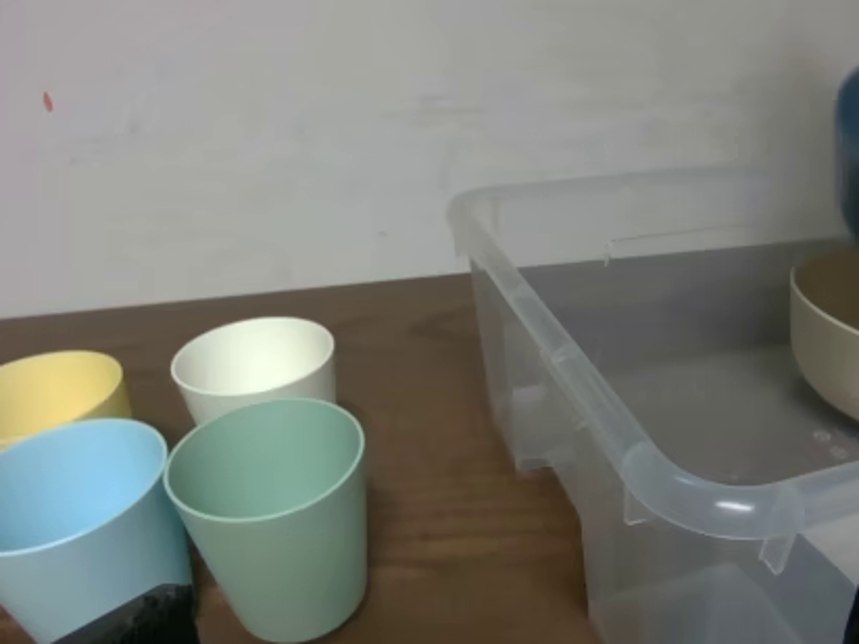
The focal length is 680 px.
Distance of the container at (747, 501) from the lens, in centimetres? Around 16.3 cm
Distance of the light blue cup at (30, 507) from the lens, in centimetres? Around 27.8 cm
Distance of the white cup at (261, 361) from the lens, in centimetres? Around 36.5 cm
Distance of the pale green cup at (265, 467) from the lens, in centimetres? Around 30.8 cm
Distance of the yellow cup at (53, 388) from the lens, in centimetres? Around 33.6 cm
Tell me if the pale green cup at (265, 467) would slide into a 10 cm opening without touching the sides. Yes
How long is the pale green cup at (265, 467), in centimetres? Around 10.1 cm
